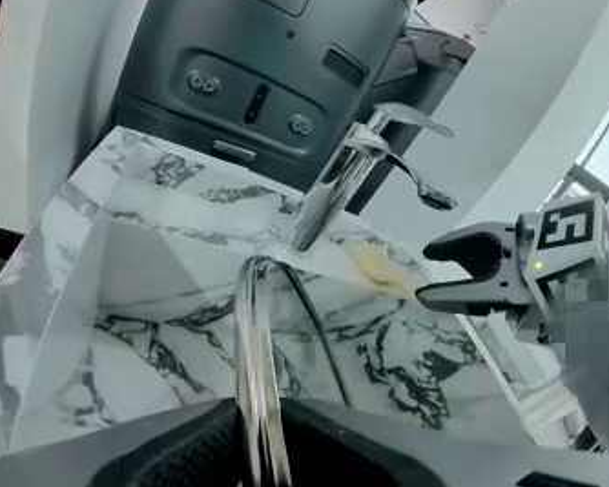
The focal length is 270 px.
Prompt: I need to know if the sink near (x=128, y=332) is closer than 100 millimeters to the camera. True or false?
Response: false

Prompt: Range to the point at (x=137, y=278) in mm? Number only.
Response: 240

Prompt: At what distance from the camera does the slim chrome faucet near (x=345, y=177) appear in mm? Number only.
Response: 281

Prompt: Tell me the distance from the viewpoint to the point at (x=90, y=380). (in mm) Number only.
Response: 192

Prompt: Report the point-to-point distance between the slim chrome faucet near (x=345, y=177) and the point at (x=90, y=380). (in mm) Number only.
Response: 322

Prompt: please estimate depth for the point at (x=268, y=192)
(in mm) Number only.
Response: 321

Prompt: Tell me which of the point at (x=77, y=134) and the point at (x=134, y=387) sits nearer to the lens.
Response: point at (x=134, y=387)

Prompt: Along the viewing direction, how far away is the point at (x=442, y=165) in mm? Number only.
Response: 585

